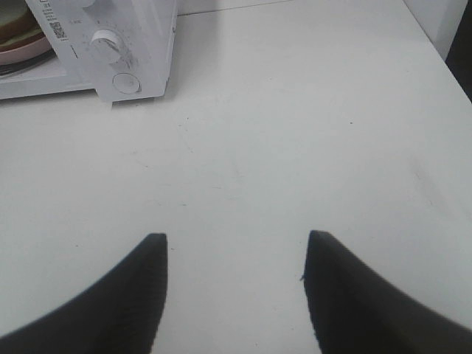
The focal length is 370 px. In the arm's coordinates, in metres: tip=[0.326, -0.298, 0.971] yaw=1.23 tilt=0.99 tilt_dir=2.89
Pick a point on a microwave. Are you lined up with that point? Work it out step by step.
Microwave: at (105, 46)
Spot straight below the gripper: below the picture
Offset right in the picture ≈ -0.169 m
Offset up in the picture ≈ 0.324 m
Picture right, in the arm's axes = (cos(yaw), sin(yaw)) = (cos(1.23), sin(1.23)) = (0.334, 0.942)
Picture up, in the arm's axes = (-sin(yaw), cos(yaw)) = (-0.942, 0.334)
Move = offset right × picture right + offset up × picture up = -0.169 × (0.334, 0.942) + 0.324 × (-0.942, 0.334) = (-0.362, -0.051) m
Goal = tip + move = (0.326, -0.298) + (-0.362, -0.051) = (-0.036, -0.349) m
Distance to move = √((-0.362)² + (-0.051)²) = 0.366 m
Lined up (within 0.02 m)? 0.366 ≥ 0.02, so no
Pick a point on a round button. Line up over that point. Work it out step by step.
Round button: at (127, 84)
Spot straight below the gripper: below the picture
Offset right in the picture ≈ -0.171 m
Offset up in the picture ≈ 0.337 m
Picture right, in the arm's axes = (cos(yaw), sin(yaw)) = (cos(1.23), sin(1.23)) = (0.334, 0.942)
Picture up, in the arm's axes = (-sin(yaw), cos(yaw)) = (-0.942, 0.334)
Move = offset right × picture right + offset up × picture up = -0.171 × (0.334, 0.942) + 0.337 × (-0.942, 0.334) = (-0.375, -0.049) m
Goal = tip + move = (0.326, -0.298) + (-0.375, -0.049) = (-0.049, -0.347) m
Distance to move = √((-0.375)² + (-0.049)²) = 0.378 m
Lined up already (within 0.02 m)? 0.378 ≥ 0.02, so no
